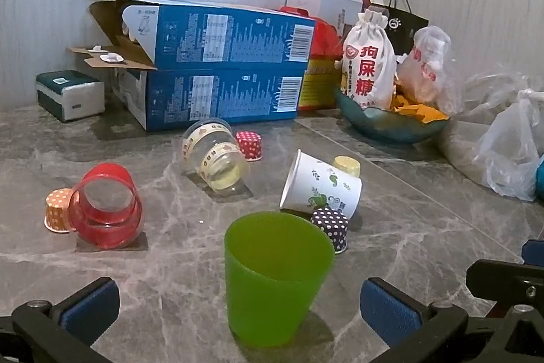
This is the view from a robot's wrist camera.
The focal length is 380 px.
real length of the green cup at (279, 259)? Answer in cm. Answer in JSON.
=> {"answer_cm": 10.1}
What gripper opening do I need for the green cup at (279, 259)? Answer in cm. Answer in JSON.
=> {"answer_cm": 6.4}
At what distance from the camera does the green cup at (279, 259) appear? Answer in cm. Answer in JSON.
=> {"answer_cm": 28.1}
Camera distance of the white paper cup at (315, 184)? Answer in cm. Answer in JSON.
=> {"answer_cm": 40.3}
